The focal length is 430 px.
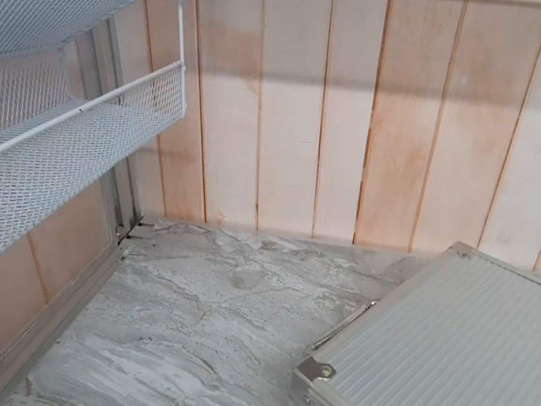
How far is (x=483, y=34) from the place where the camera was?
39.5cm

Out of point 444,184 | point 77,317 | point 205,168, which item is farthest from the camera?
point 205,168

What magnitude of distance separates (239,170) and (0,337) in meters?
0.273

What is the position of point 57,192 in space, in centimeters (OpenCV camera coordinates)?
(-12.1, -0.4, 24.6)

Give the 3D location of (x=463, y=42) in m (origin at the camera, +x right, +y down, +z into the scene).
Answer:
(0.172, -0.131, 0.400)

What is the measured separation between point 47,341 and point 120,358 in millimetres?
69

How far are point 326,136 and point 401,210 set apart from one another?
111mm

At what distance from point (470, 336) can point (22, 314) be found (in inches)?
14.34

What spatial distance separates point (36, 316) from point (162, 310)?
0.394 feet

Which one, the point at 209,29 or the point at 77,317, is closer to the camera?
the point at 77,317

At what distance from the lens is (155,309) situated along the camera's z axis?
376mm

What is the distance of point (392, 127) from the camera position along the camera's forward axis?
1.438 feet

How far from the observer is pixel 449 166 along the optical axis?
44.3 centimetres

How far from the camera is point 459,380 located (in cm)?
22.5

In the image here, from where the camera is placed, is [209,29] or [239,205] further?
[239,205]

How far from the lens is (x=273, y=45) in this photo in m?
0.429

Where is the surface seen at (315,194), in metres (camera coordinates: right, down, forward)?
(0.050, -0.006, 0.479)

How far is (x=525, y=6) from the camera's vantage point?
0.383m

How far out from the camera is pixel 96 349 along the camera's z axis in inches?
13.19

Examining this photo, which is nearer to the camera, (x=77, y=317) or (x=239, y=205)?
(x=77, y=317)

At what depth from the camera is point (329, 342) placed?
0.246 metres

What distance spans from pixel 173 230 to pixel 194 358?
0.180m

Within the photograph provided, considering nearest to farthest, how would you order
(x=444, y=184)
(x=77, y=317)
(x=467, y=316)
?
(x=467, y=316) < (x=77, y=317) < (x=444, y=184)
